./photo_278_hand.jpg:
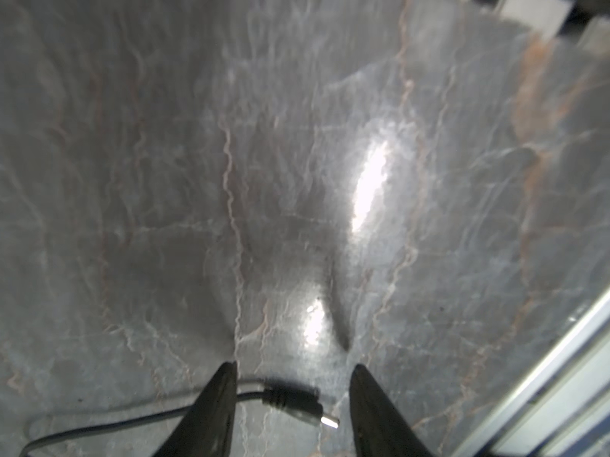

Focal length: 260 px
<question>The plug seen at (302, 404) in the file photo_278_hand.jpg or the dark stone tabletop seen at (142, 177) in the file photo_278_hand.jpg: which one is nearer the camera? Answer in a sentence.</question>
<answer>Measured from the camera, the closer of the plug seen at (302, 404) in the file photo_278_hand.jpg and the dark stone tabletop seen at (142, 177) in the file photo_278_hand.jpg is the dark stone tabletop.</answer>
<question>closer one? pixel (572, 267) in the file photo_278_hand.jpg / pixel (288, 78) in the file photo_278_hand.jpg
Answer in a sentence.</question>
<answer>In the comparison between pixel (572, 267) in the file photo_278_hand.jpg and pixel (288, 78) in the file photo_278_hand.jpg, the closer to the camera is pixel (288, 78) in the file photo_278_hand.jpg.</answer>
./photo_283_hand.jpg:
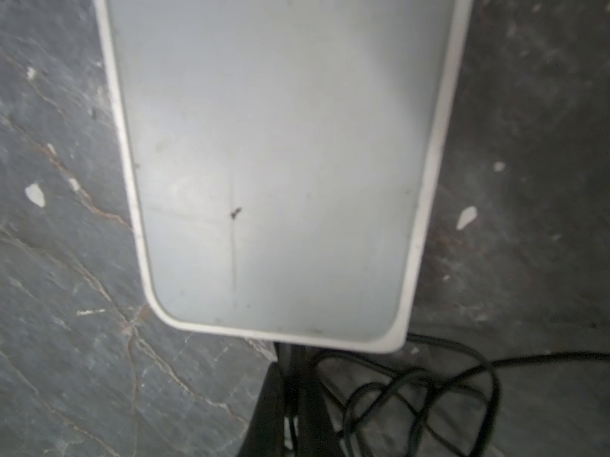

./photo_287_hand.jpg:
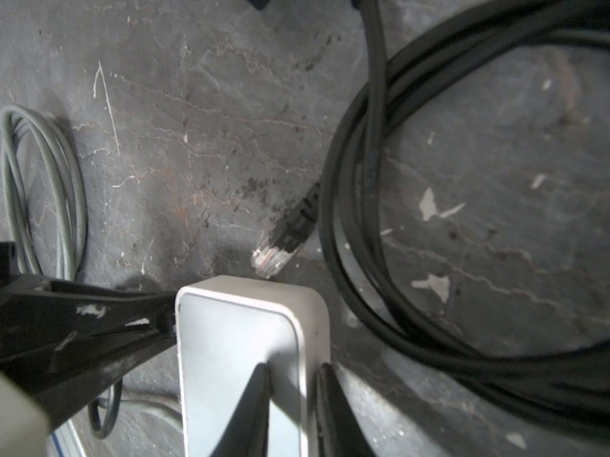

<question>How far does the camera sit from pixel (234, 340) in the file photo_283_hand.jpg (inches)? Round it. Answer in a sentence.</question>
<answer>As far as I can tell, pixel (234, 340) in the file photo_283_hand.jpg is 4in from the camera.</answer>
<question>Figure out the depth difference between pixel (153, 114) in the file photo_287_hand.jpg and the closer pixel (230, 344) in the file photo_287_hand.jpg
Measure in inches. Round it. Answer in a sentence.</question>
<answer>The depth of pixel (153, 114) in the file photo_287_hand.jpg minus the depth of pixel (230, 344) in the file photo_287_hand.jpg comes out to 2in.</answer>
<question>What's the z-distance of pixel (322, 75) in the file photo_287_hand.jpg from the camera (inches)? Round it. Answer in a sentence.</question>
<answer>The range from the camera to pixel (322, 75) in the file photo_287_hand.jpg is 4in.</answer>
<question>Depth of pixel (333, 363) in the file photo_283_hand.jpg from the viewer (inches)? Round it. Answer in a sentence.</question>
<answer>Pixel (333, 363) in the file photo_283_hand.jpg lies at roughly 4in from the camera.</answer>
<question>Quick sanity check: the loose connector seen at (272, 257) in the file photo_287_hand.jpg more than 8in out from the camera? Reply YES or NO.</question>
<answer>NO.</answer>
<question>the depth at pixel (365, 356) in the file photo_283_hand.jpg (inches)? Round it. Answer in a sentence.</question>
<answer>The depth of pixel (365, 356) in the file photo_283_hand.jpg is 4in.</answer>
